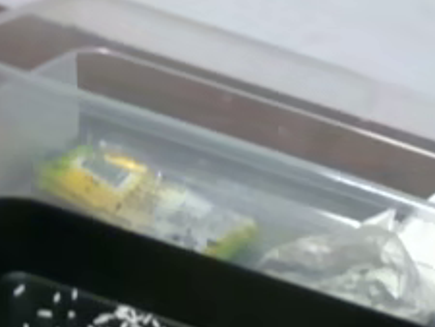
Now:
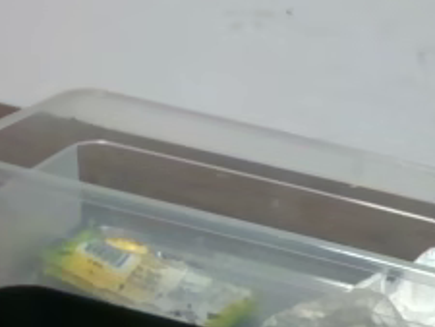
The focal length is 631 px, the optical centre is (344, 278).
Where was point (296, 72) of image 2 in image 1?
out of view
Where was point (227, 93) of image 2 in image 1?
[238, 10]
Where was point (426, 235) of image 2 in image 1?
out of view
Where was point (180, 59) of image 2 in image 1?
out of view
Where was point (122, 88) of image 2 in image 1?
out of view
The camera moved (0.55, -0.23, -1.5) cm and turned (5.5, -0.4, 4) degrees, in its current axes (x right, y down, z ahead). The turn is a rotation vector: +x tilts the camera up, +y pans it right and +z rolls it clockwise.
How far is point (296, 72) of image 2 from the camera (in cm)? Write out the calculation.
In image 1: out of view, so can't triangulate
Depth: about 57.8 cm
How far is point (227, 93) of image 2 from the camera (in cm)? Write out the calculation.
In image 1: (238, 10)
Lens distortion: small
Corrected for the turn = (238, 10) rotated by (-5.5, 0.4, -4) degrees = (230, 87)
Disparity in y = 87 - 93 = -6 px, too small to triangulate
Depth: about 59.7 cm
